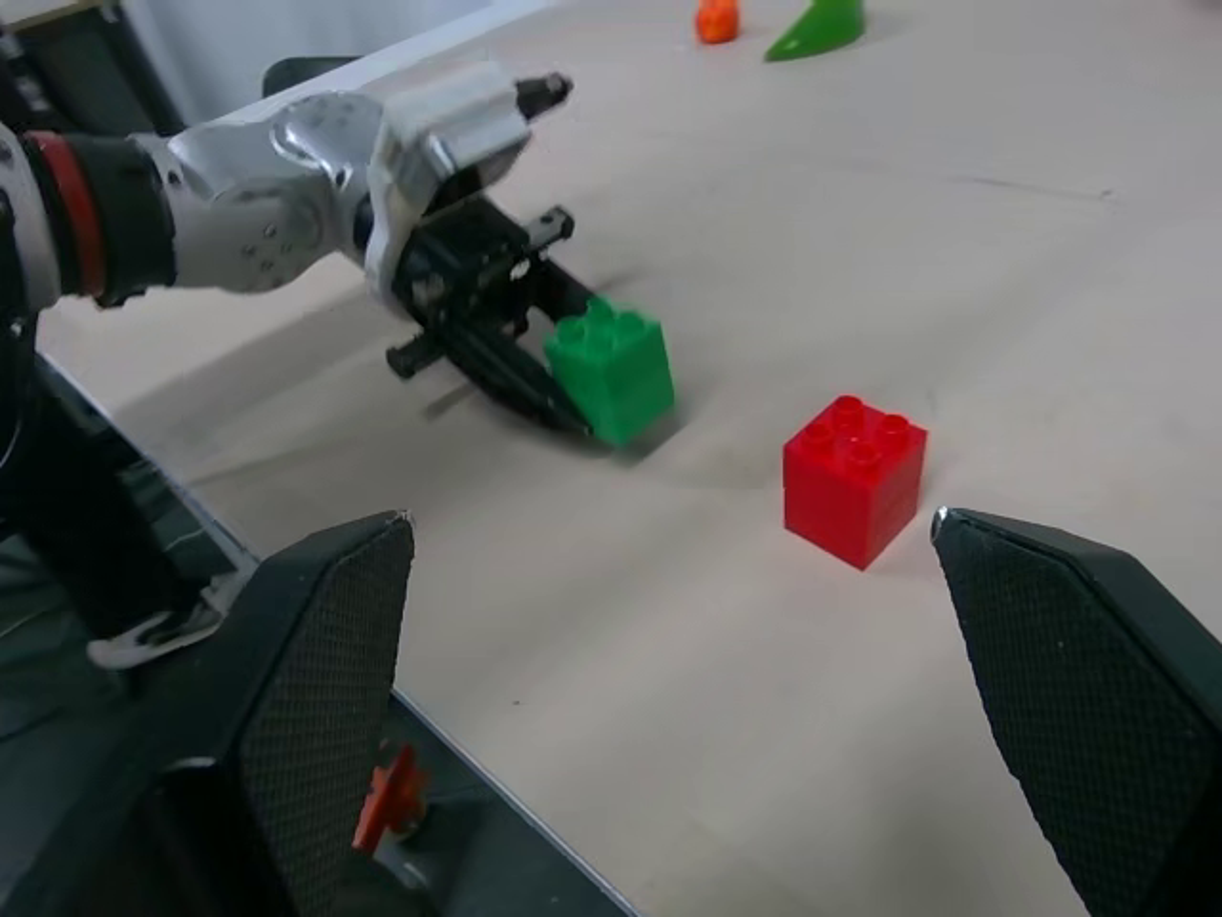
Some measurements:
In standard image pixel coordinates, would the check x(the red cube at pixel column 850, row 469) < x(the green cube at pixel column 608, row 362) pass?
No

Turn this photo 90° to the right: does the green cube at pixel column 608, row 362 end up below or above the red cube at pixel column 850, row 469?
Above

